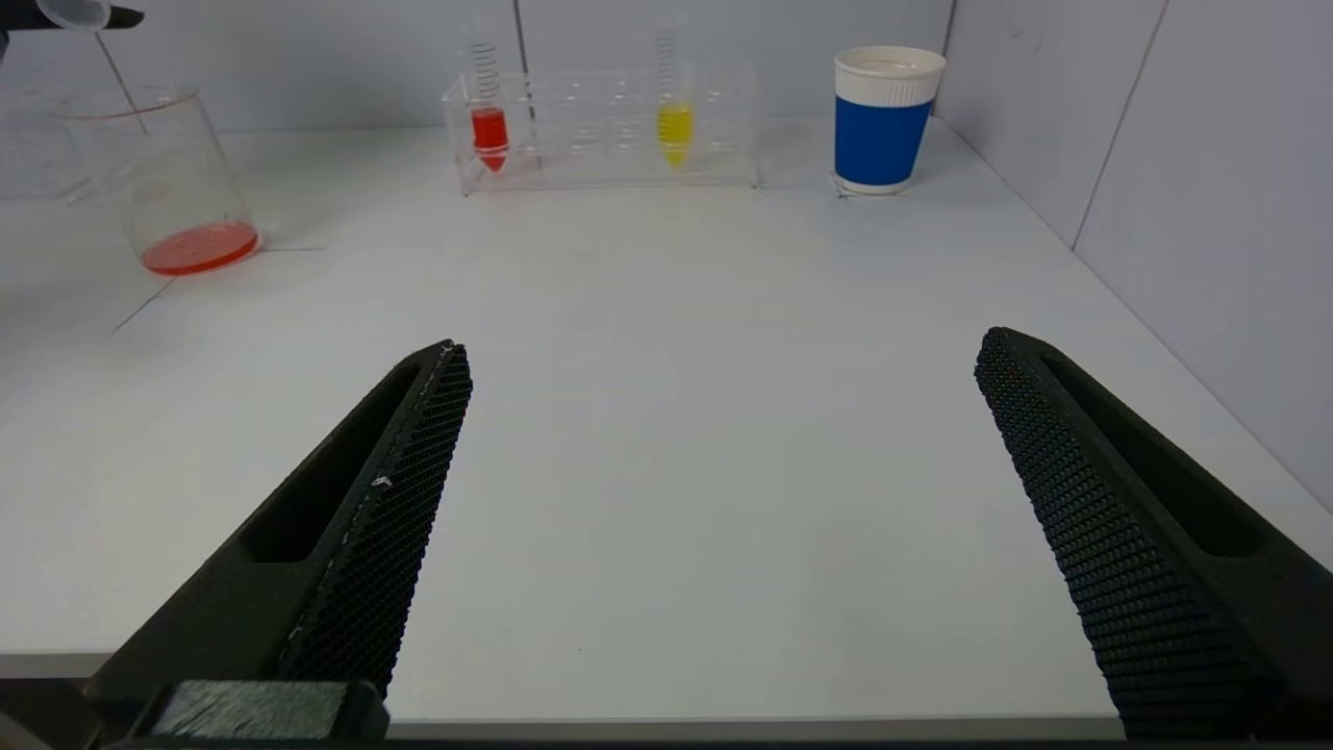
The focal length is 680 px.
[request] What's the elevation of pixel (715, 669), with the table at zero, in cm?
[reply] Its height is 0.0 centimeters.
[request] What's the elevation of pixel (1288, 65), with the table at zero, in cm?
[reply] Its height is 13.8 centimeters.
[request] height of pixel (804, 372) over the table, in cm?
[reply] It's 0.0 centimeters up.
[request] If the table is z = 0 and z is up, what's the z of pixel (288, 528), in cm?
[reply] It's 15.1 centimeters up.
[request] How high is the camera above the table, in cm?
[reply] The camera is at 21.7 centimeters.
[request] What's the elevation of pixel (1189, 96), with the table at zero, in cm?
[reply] It's 11.2 centimeters up.
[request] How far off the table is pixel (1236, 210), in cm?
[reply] It's 7.8 centimeters up.
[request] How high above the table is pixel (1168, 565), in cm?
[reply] Its height is 15.2 centimeters.
